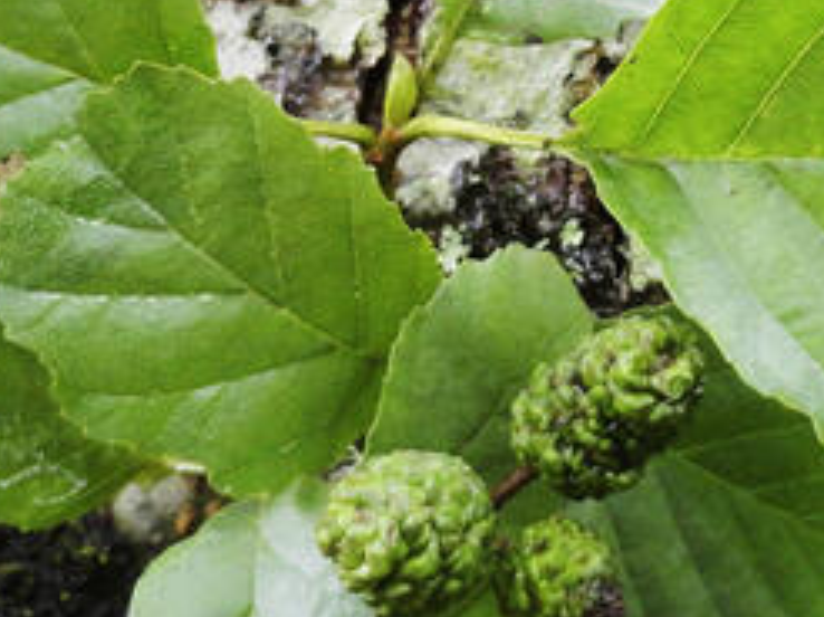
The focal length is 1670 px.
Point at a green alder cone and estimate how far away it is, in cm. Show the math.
Position in the image: (607, 404)
Endpoints: (530, 467), (691, 326)
Span in the image = √((691 − 530)² + (467 − 326)²) = 214 px
Real span ≈ 1.8 cm
Depth = focal length × real span ÷ span in the image = 1670 × 1.8 ÷ 214 = 14.0 cm
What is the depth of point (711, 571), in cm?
15.9
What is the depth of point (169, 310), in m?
0.138
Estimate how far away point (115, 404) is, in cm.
13.6
